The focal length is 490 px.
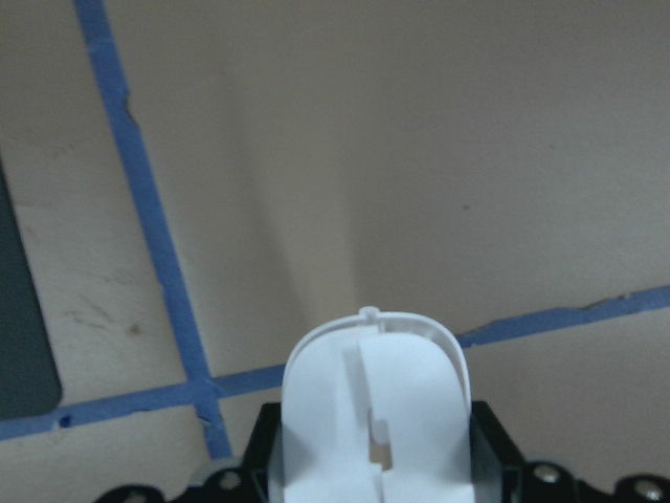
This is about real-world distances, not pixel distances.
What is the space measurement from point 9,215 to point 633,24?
245 mm

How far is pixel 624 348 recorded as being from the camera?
0.708 feet

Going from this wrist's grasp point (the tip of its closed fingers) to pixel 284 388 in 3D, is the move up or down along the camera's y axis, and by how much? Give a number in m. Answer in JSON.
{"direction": "up", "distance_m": 0.019}

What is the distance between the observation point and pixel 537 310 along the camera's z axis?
8.20 inches

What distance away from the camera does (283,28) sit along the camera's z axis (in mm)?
174

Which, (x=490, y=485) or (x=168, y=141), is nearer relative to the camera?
(x=490, y=485)

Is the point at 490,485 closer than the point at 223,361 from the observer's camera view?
Yes

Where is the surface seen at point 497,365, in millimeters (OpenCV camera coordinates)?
(70, 50, 213)

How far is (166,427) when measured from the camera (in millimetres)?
207

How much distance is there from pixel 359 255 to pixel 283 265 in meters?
0.031

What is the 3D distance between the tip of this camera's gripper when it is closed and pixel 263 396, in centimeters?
6.4

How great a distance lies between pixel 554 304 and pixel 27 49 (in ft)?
0.738

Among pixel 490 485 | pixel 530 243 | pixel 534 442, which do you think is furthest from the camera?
pixel 534 442

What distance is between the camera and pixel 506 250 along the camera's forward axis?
201mm

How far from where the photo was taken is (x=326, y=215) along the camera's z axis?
0.192 m

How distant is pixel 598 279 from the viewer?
0.679 feet

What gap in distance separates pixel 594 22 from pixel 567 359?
0.138 m

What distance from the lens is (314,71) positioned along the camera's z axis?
0.587ft

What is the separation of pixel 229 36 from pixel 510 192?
12.2 cm

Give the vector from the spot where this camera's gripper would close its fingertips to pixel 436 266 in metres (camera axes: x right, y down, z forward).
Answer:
(0.029, -0.051, 0.040)

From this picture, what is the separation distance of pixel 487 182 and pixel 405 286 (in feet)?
0.173

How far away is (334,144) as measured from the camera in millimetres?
185

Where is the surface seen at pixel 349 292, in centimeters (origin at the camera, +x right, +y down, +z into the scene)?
(0.5, 1.7, 20.0)

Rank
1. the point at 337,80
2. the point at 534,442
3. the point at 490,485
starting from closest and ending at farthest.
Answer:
the point at 490,485, the point at 337,80, the point at 534,442

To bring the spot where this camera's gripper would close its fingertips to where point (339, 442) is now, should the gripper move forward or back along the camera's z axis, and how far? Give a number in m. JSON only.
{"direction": "back", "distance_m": 0.025}

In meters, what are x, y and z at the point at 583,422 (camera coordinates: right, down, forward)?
(0.113, 0.079, 0.223)
